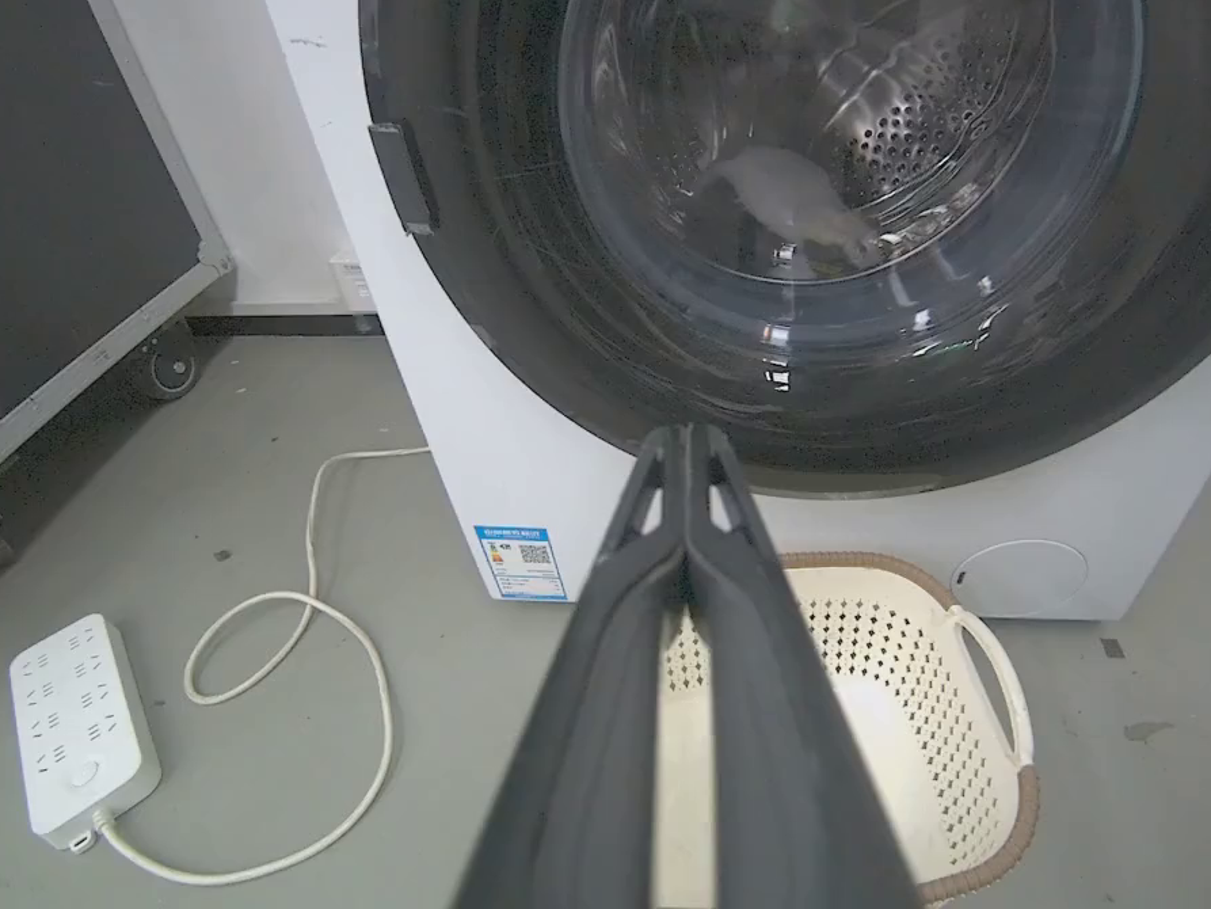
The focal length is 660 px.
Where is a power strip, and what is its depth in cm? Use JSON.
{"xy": [87, 755], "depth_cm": 57.8}
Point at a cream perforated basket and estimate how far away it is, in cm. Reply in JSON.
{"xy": [890, 626], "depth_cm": 57.2}
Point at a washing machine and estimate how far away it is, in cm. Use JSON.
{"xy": [883, 198], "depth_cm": 43.0}
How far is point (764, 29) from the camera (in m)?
0.371
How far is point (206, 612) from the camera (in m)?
0.732
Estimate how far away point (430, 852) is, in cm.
52.9
